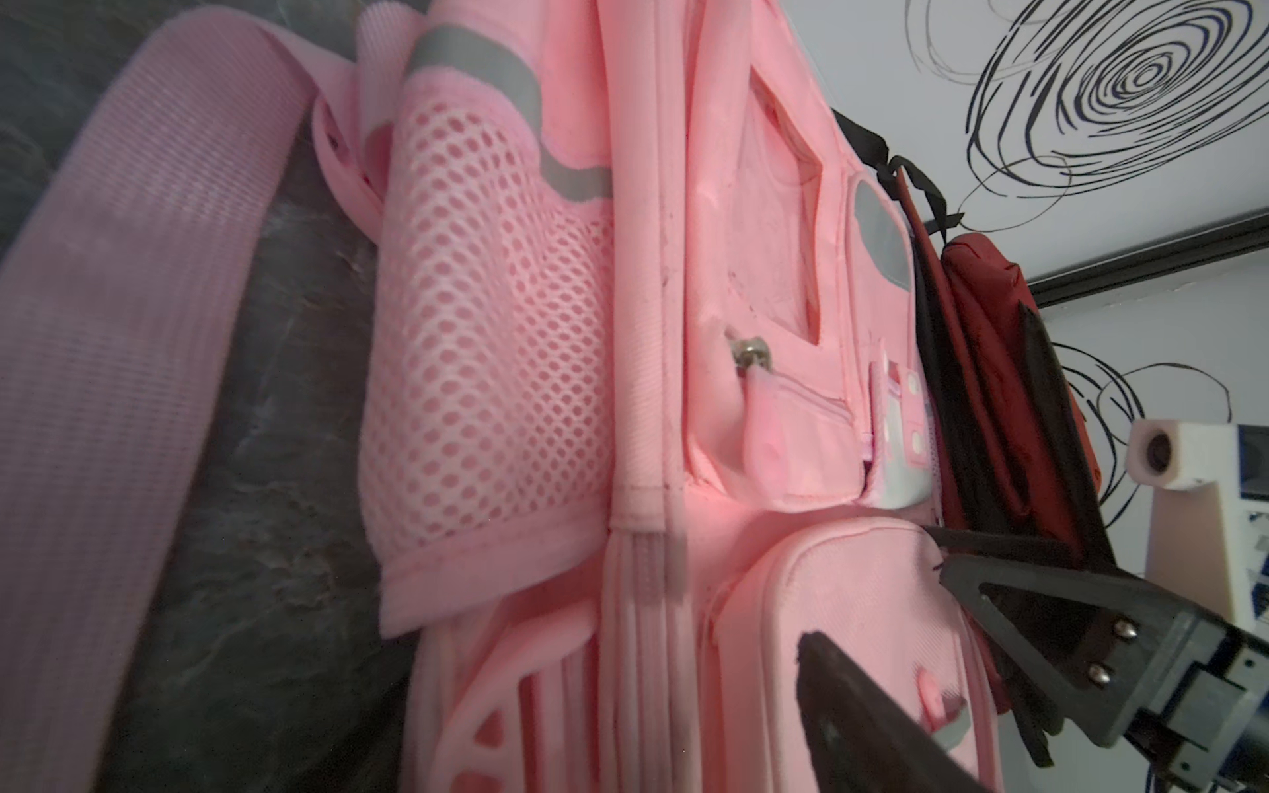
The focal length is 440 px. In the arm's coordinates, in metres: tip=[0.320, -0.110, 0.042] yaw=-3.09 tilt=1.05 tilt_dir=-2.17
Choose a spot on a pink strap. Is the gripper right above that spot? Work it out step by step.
Pink strap: at (129, 254)
Going straight down, the gripper lands at: (631, 650)
Error right in the image ≈ -0.088 m
Error up in the image ≈ 0.064 m
Image right, in the arm's axes = (cos(yaw), sin(yaw)) = (cos(-3.09), sin(-3.09)) = (-0.999, -0.052)
Image up, in the arm's axes = (-sin(yaw), cos(yaw)) = (0.052, -0.999)
Move = error right * image right + error up * image up = -0.088 * (-0.999, -0.052) + 0.064 * (0.052, -0.999) = (0.091, -0.059) m
Target = tip + move = (0.320, -0.110) + (0.091, -0.059) = (0.411, -0.169) m
Distance to move = sqrt(0.091^2 + (-0.059)^2) = 0.108 m
Lined up (within 0.02 m)? 0.108 >= 0.02, so no
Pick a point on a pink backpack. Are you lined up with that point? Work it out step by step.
Pink backpack: at (650, 436)
Going straight down, the gripper lands at: (631, 650)
Error right in the image ≈ -0.013 m, ignoring height (the point only appears right of the landing spot because of the viewpoint)
Error up in the image ≈ 0.040 m
Image right, in the arm's axes = (cos(yaw), sin(yaw)) = (cos(-3.09), sin(-3.09)) = (-0.999, -0.052)
Image up, in the arm's axes = (-sin(yaw), cos(yaw)) = (0.052, -0.999)
Move = error right * image right + error up * image up = -0.013 * (-0.999, -0.052) + 0.040 * (0.052, -0.999) = (0.015, -0.039) m
Target = tip + move = (0.320, -0.110) + (0.015, -0.039) = (0.335, -0.149) m
Distance to move = sqrt(0.015^2 + (-0.039)^2) = 0.042 m
Lined up (within 0.02 m)? 0.042 >= 0.02, so no
